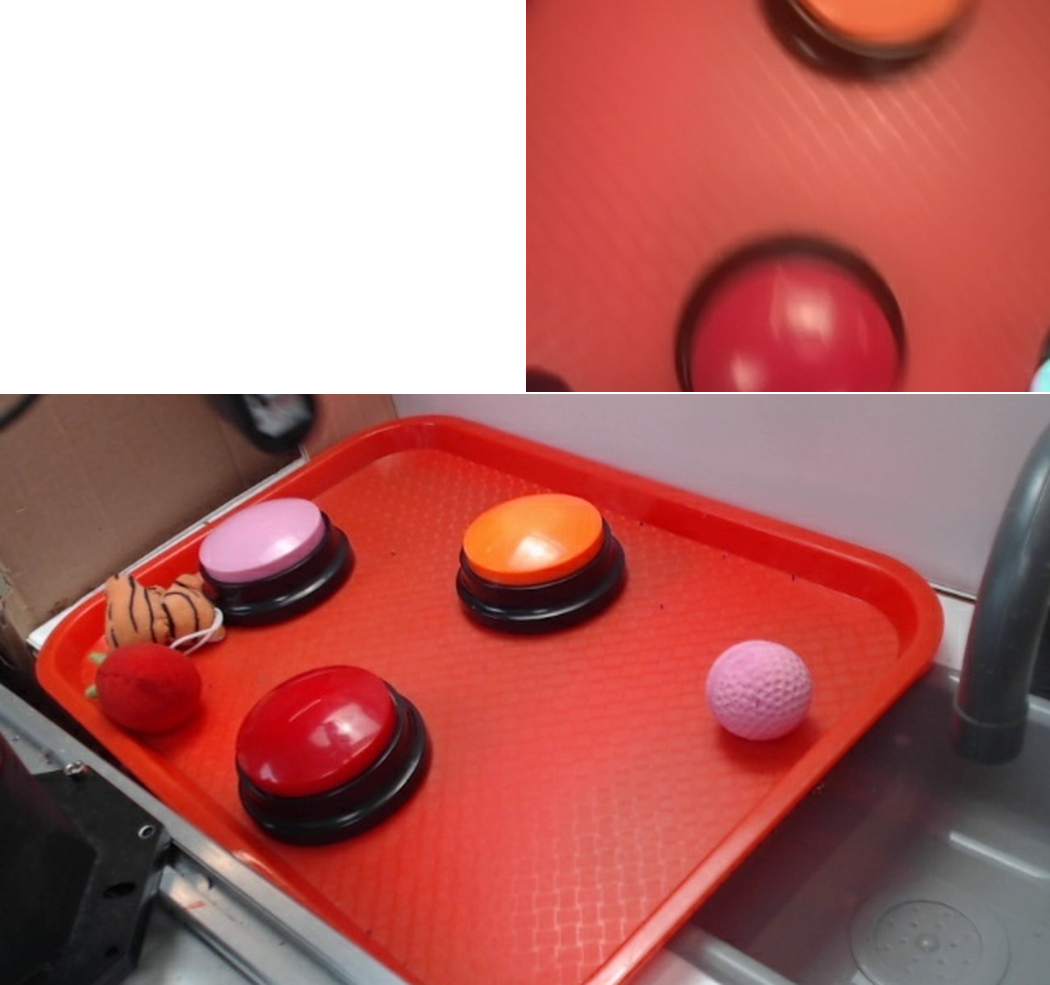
Q1. Give the depth of the spot at (x=541, y=295) relative to the camera. [cm]
A1. The camera is 23.3 centimetres from the spot at (x=541, y=295).

Q2. Report the point-to-point distance between the tray near (x=537, y=201) and the spot at (x=1030, y=239). [cm]
A2. About 19.7 centimetres apart.

Q3. Find the distance between the tray near (x=537, y=201) and the camera. [cm]
A3. Its depth is about 23.6 centimetres.

Q4. Find the distance between the spot at (x=841, y=28) and the camera. [cm]
A4. Looks like 21.8 centimetres.

Q5. Estimate the distance that separates the spot at (x=541, y=295) and the spot at (x=588, y=53). [cm]
A5. About 9.6 centimetres apart.

Q6. How far is the spot at (x=1030, y=239) from me, looking through this camera in cm?
A6. The camera is 24.3 centimetres from the spot at (x=1030, y=239).

Q7. Quick one: depth of the spot at (x=785, y=103) in cm?
A7. Roughly 24.2 centimetres from the viewpoint.

Q8. Report the depth value at the spot at (x=588, y=53). [cm]
A8. Its depth is about 24.1 centimetres.

